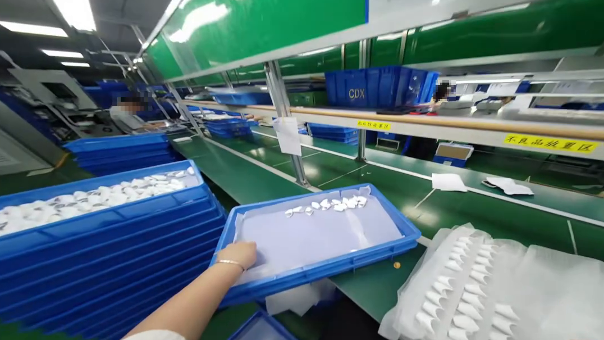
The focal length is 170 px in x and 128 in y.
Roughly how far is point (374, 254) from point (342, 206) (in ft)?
0.906

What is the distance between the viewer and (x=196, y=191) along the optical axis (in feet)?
2.461

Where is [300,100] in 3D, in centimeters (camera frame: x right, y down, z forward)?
(1.2, -47.1, 96.6)

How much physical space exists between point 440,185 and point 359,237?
2.231ft

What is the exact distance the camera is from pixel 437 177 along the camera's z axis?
2.906 ft

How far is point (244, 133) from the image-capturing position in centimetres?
252.8

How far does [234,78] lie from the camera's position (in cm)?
235.4

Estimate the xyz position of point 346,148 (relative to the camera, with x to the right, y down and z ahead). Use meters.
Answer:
(0.495, -0.315, 1.865)

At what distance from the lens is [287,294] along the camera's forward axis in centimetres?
79.3

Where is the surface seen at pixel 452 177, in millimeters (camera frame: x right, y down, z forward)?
(903, 54, 856)

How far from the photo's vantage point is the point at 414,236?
0.415 metres

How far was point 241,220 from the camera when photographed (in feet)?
2.368

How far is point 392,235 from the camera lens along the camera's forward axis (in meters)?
0.489

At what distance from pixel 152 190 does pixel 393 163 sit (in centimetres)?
270.9

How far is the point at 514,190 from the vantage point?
64.2cm
